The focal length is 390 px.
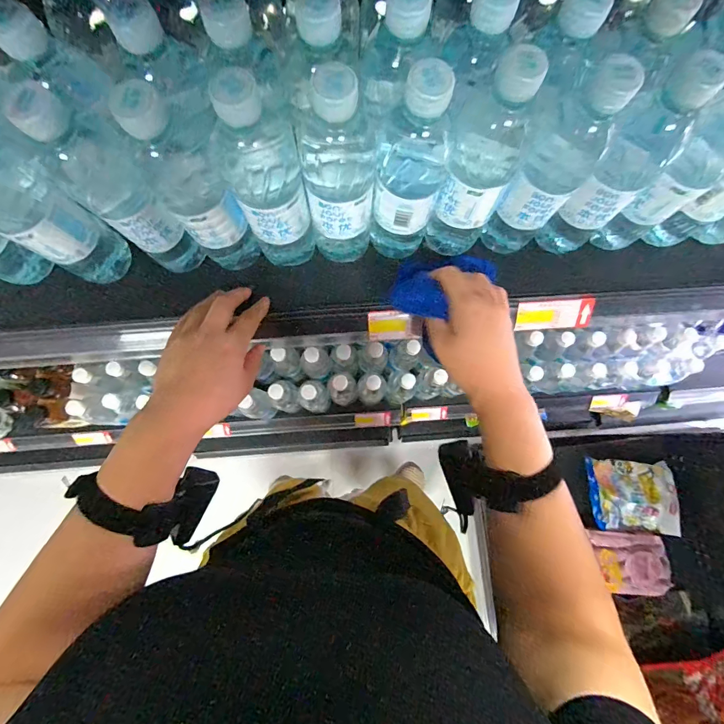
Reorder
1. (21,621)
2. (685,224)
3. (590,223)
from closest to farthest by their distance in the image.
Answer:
(21,621)
(590,223)
(685,224)

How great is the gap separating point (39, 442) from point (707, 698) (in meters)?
1.715

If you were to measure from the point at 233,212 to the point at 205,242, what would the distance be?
44mm

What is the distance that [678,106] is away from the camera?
286 mm

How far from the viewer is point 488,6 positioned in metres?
0.278

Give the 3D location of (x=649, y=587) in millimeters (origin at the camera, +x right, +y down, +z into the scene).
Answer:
(656, 516, 882)

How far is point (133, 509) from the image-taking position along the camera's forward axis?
12.67 inches

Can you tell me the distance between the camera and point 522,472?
33.6cm

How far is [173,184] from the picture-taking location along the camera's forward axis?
0.344 m

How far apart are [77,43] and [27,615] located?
448 millimetres

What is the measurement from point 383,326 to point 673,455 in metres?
0.937

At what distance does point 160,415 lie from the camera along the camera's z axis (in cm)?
34.4

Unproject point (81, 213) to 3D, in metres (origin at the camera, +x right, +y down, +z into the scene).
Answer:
(-0.268, -0.143, 0.370)

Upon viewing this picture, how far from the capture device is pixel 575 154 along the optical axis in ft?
1.038

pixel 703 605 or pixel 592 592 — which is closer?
pixel 592 592

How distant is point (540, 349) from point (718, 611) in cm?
69.1

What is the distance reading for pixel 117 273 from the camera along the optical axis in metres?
0.463

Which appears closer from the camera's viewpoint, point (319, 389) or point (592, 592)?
point (592, 592)

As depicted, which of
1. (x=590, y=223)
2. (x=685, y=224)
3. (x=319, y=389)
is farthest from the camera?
(x=319, y=389)

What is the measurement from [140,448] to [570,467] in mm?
982

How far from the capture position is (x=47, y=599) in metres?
0.297

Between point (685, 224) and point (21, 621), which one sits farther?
point (685, 224)

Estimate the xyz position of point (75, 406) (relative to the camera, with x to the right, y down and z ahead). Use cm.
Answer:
(-59.0, 9.1, 79.5)
